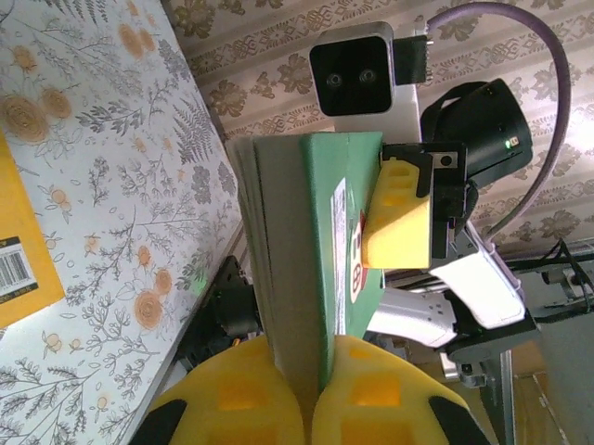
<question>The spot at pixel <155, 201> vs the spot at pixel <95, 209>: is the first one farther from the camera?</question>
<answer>Yes.</answer>
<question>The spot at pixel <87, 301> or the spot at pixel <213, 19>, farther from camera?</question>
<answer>The spot at pixel <213, 19>.</answer>
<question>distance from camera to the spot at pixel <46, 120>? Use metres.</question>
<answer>0.306 m.</answer>
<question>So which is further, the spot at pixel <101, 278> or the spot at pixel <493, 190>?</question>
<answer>The spot at pixel <493, 190>.</answer>
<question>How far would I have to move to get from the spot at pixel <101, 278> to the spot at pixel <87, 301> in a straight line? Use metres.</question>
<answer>0.026 m.</answer>
